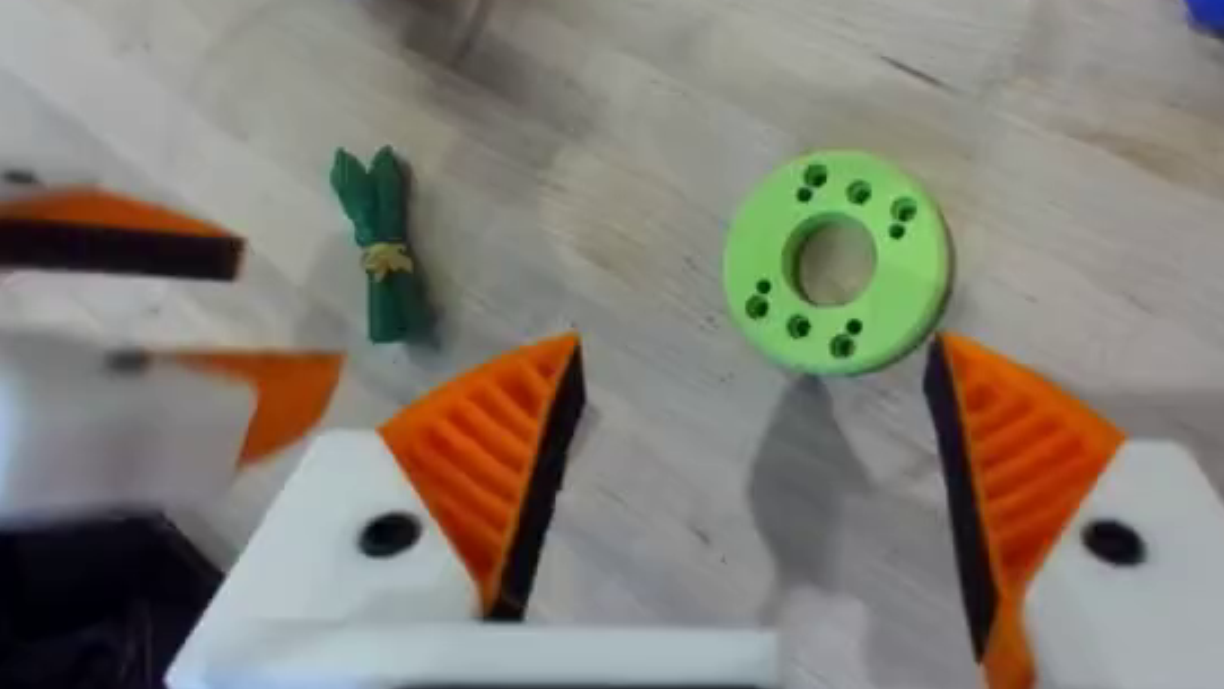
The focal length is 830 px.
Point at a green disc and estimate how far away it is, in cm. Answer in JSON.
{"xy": [836, 186], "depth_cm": 32.4}
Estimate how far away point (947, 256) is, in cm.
31.4
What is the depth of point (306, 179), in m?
0.44
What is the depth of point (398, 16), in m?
0.43
